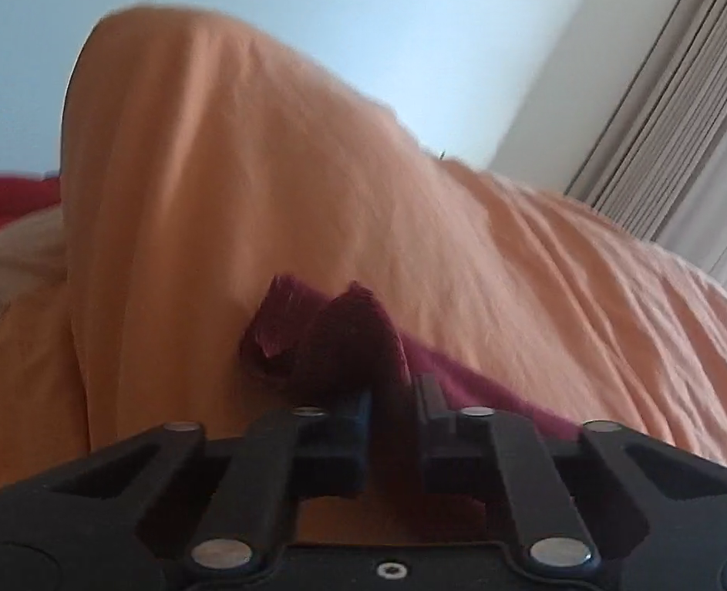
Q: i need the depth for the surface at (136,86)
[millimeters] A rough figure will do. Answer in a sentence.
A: The distance between the camera and the surface at (136,86) comes out to 267 mm.
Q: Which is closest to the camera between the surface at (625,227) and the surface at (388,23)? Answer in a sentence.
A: Of the surface at (625,227) and the surface at (388,23), the lower depth value goes to the surface at (388,23).
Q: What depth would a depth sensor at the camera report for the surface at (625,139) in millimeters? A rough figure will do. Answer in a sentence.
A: The scene depth at the surface at (625,139) is 2622 mm.
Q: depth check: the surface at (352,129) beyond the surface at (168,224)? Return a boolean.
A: true
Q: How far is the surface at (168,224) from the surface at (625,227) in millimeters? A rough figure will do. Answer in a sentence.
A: The distance of the surface at (168,224) from the surface at (625,227) is about 2829 mm.
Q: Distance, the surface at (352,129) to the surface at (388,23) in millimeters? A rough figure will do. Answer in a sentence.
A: The actual distance between the surface at (352,129) and the surface at (388,23) is close to 1462 mm.
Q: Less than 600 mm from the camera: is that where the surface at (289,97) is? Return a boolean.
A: true
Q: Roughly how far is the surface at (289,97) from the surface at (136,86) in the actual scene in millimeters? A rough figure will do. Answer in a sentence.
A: A straight line from the surface at (289,97) to the surface at (136,86) would be 85 mm long.
